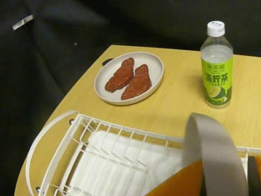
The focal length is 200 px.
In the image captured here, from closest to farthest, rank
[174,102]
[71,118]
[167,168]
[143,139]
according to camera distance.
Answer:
[167,168]
[143,139]
[174,102]
[71,118]

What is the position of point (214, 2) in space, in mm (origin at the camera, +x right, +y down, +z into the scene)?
(200, -293, 446)

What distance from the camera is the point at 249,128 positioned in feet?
1.114

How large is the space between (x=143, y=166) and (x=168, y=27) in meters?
0.448

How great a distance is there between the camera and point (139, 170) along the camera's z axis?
0.353m

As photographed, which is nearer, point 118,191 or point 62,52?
point 118,191

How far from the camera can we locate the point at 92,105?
1.734 feet

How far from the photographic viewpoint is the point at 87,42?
768 mm

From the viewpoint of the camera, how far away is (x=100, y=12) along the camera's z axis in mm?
634

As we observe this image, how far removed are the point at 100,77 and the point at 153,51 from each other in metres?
0.196

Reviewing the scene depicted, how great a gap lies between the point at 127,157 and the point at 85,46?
1.846ft

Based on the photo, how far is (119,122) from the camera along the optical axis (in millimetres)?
460

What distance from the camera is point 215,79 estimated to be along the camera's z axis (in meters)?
0.331

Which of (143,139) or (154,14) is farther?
(154,14)

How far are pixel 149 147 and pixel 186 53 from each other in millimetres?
347

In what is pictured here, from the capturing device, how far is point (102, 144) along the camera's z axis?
16.53 inches

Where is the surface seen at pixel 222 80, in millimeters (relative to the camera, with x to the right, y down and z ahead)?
(162, -36, 330)
